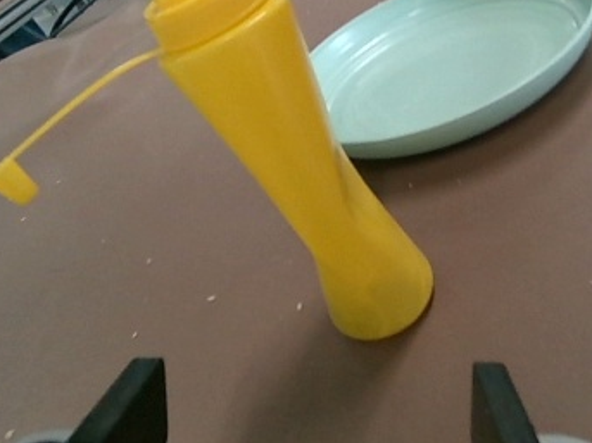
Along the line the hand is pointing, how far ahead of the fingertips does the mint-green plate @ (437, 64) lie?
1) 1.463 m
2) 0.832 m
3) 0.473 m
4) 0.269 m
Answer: 4
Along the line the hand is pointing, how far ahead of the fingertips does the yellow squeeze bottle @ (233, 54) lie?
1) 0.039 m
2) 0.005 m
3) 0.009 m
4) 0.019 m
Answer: 1
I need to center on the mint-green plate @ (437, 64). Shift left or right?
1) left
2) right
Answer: 2
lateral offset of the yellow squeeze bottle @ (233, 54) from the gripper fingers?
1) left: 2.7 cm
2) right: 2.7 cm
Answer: 1
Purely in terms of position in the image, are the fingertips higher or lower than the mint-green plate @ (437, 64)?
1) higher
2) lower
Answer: 2
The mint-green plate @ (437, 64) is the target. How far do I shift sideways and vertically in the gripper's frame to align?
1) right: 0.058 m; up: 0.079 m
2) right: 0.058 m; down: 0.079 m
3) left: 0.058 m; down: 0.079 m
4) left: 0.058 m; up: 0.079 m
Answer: 1
